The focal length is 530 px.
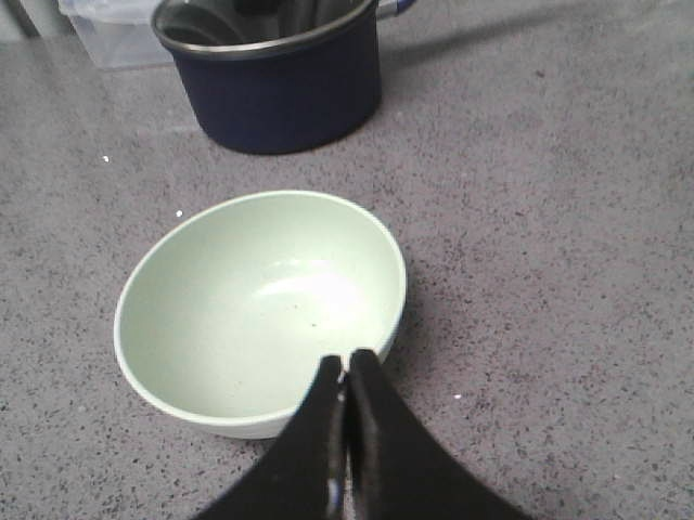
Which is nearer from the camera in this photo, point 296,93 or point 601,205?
point 601,205

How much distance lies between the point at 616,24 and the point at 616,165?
0.19 metres

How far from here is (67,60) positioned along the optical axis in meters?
0.54

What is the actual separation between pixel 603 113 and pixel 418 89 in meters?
0.14

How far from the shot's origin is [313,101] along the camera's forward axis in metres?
0.38

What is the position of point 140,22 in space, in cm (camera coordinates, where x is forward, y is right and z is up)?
(50.4, -19.0, 21.1)

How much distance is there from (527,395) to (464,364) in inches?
1.26

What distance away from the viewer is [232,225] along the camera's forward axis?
0.30 meters

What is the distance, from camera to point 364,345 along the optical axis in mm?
275

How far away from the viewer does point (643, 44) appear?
1.420 ft

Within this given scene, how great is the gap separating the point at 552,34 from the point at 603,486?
1.244 feet

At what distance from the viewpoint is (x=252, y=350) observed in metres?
0.29

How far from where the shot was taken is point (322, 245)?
0.996ft

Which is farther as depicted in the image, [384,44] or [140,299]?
[384,44]

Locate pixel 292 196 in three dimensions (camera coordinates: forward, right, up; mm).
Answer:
(294, -28, 28)

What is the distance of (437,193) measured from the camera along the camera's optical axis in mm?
349

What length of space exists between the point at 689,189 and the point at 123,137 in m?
0.41

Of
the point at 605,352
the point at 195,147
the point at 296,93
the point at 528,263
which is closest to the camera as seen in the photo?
the point at 605,352

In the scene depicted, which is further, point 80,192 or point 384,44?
point 384,44

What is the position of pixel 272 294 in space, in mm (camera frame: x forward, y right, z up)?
(308, -41, -27)

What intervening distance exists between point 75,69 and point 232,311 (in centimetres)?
36.2

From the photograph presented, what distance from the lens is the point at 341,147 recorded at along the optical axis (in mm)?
393

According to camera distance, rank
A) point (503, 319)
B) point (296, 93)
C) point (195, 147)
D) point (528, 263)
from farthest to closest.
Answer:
point (195, 147) > point (296, 93) > point (528, 263) > point (503, 319)
